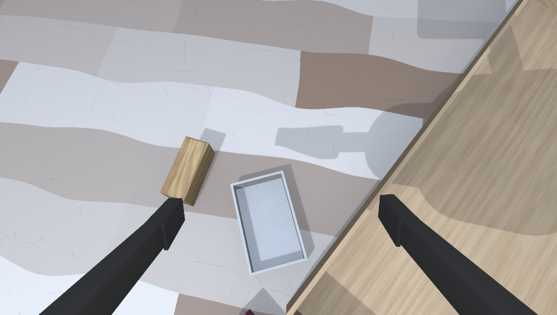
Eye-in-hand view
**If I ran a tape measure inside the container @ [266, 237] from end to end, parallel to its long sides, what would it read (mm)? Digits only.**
65

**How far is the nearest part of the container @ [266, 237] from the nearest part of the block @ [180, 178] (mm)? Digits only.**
25

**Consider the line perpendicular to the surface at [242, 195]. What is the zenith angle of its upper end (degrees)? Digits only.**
0

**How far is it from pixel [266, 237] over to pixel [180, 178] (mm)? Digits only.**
79

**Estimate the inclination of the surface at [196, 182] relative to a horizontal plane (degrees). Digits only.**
90

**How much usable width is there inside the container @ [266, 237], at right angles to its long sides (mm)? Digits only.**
38

